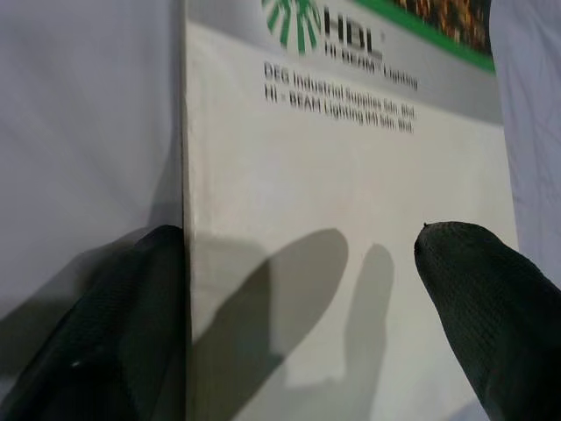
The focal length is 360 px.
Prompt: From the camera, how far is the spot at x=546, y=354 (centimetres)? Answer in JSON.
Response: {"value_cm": 5.6}

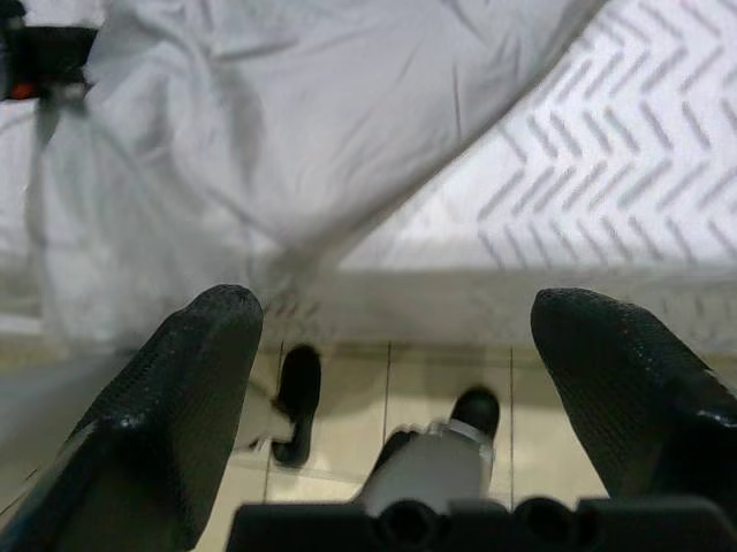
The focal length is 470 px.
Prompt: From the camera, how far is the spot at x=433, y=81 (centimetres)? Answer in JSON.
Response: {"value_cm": 28.7}

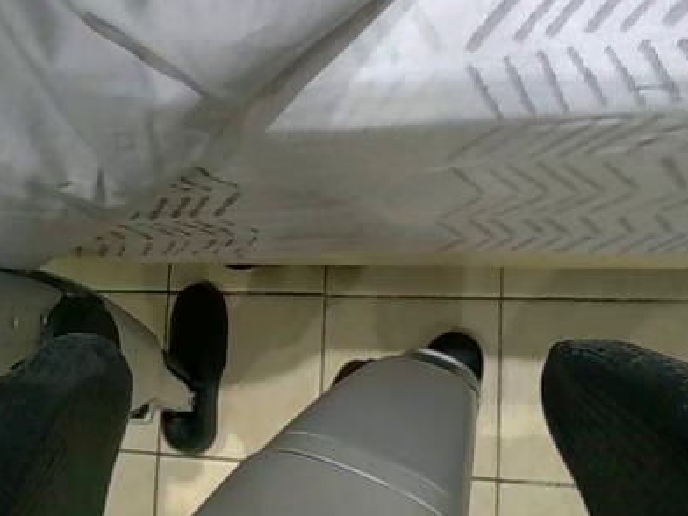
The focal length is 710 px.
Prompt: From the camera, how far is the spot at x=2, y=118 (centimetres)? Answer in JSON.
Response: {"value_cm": 31.7}

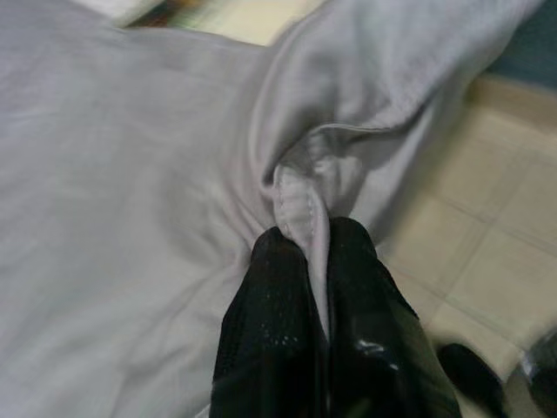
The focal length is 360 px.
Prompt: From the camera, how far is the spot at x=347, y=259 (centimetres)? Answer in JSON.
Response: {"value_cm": 6.9}

